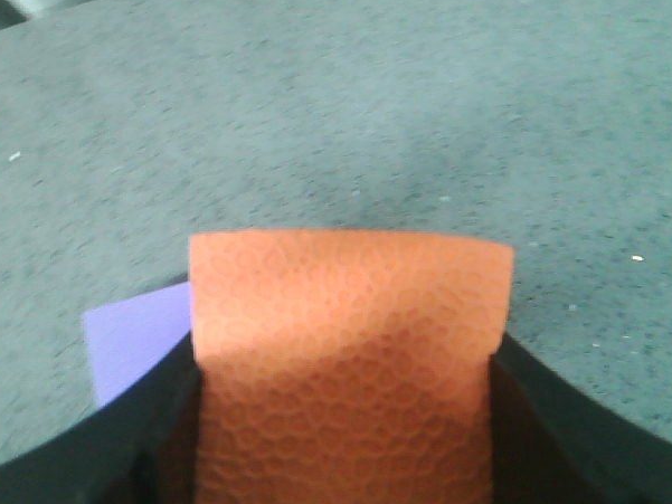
**Point [283, 83] or point [490, 418], which one's closer?**
Point [490, 418].

**So how far away from us is point [16, 256] in this picture? Roughly is fine.**
About 31 cm.

**Which object has the greater depth, point [292, 484] or point [303, 215]?**
Point [303, 215].

